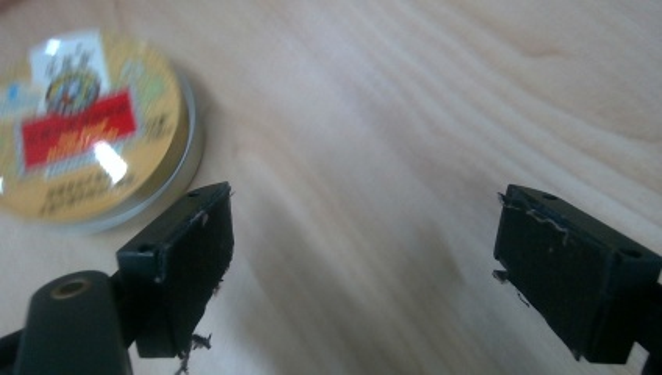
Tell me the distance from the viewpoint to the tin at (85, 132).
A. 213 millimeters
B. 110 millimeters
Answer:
B.
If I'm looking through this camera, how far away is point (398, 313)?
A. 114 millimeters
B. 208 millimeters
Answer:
A.
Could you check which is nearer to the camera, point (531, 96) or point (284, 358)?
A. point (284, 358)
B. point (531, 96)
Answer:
A.
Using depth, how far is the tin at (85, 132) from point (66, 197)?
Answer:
22 millimeters
